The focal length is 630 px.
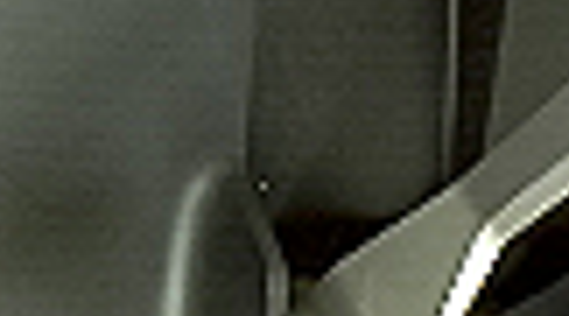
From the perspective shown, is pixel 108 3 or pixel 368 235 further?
pixel 368 235

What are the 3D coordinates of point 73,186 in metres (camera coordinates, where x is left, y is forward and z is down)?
(0.089, 0.269, 0.012)

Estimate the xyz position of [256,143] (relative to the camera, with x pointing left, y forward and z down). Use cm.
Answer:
(1.5, 35.3, -0.7)

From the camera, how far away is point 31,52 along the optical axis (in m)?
0.257

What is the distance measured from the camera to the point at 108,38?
0.898 feet

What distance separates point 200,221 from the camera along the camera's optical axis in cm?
29.6

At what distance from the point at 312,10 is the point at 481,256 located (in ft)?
0.636

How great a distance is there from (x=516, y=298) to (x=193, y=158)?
0.156 m

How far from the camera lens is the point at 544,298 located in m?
0.222

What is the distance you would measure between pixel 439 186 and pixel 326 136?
10.5 centimetres

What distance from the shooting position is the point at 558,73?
18.12 inches

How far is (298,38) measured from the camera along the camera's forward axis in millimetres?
368

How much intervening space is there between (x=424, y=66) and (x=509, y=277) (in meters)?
0.209

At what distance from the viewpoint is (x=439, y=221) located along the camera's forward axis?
246 mm

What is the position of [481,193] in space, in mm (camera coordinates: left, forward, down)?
(-75, 237, 13)

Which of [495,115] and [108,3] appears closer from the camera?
[108,3]

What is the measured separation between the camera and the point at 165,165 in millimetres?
290

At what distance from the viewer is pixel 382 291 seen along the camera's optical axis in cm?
26.2

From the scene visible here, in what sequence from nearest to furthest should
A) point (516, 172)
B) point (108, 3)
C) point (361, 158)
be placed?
point (516, 172)
point (108, 3)
point (361, 158)

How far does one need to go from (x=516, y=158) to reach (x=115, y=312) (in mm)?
184

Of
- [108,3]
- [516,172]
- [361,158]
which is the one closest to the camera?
[516,172]

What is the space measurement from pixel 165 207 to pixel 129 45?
72mm

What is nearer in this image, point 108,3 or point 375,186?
point 108,3
